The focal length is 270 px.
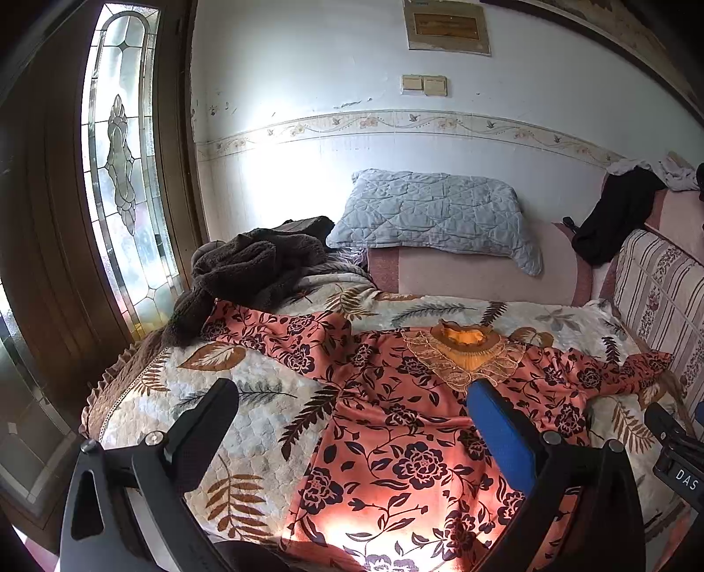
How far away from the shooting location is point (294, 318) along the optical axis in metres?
0.617

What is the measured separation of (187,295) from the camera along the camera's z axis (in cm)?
59.9

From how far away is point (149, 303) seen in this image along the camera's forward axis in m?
0.910

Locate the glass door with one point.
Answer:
(119, 167)

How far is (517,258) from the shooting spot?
0.673 meters

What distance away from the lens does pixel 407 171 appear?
3.042 feet

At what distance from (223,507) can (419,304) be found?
2.167 ft

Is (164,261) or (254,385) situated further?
(164,261)

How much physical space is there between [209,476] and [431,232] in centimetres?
73.5

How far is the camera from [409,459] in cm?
32.8

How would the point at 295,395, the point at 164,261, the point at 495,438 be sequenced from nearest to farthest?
the point at 495,438, the point at 295,395, the point at 164,261

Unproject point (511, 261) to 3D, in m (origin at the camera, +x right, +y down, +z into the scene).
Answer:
(0.483, -0.124, 0.702)

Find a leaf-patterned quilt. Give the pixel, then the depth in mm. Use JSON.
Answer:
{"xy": [246, 418], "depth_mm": 405}

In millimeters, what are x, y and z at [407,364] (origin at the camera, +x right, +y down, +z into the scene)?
(112, 123, 520)

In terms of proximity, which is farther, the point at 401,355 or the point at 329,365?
the point at 401,355

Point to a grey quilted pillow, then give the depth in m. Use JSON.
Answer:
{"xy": [431, 215], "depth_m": 0.691}

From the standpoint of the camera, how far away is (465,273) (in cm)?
75.6

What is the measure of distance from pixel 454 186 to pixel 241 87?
1.036 metres

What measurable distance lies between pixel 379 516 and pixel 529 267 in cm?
74.4

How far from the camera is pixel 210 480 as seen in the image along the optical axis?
0.297m

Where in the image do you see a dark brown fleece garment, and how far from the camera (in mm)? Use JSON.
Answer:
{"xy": [246, 273], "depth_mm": 667}
